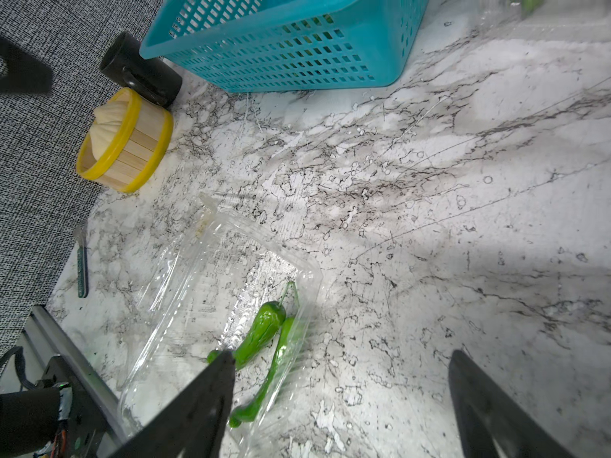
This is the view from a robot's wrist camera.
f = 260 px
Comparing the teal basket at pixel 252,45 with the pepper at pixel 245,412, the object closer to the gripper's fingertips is the pepper.
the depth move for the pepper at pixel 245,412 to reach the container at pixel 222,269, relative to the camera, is farther
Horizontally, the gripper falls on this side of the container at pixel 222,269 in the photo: right
